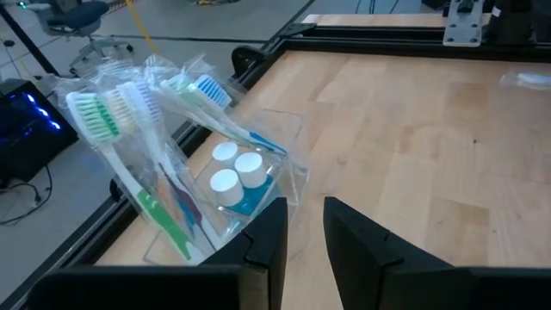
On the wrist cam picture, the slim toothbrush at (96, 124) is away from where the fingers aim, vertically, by 0.023 meters up.
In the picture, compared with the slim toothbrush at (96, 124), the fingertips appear lower.
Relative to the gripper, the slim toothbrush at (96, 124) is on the left.
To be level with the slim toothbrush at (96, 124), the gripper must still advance 0.044 meters.
